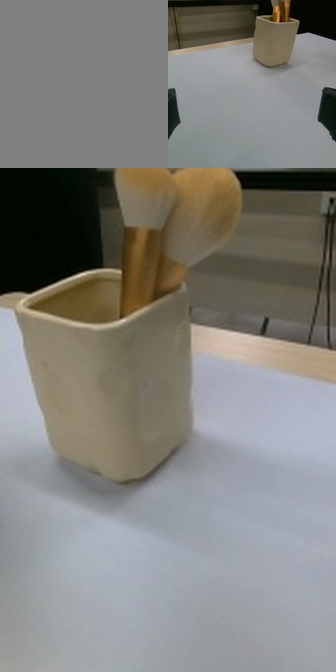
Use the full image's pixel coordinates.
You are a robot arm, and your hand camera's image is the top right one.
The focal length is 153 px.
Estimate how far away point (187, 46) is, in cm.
157.0
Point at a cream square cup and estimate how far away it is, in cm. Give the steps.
Location: (275, 41)
Opposite edges: (271, 66), (277, 22)
Apparent size = √((277 − 271)² + (66 − 22)²) = 44 px
Physical size ≈ 10.2 cm
Distance from the camera = focal length × physical size / apparent size = 153 × 10.2 / 44 = 35.5 cm
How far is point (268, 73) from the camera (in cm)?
35.9
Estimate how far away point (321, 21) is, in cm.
89.9
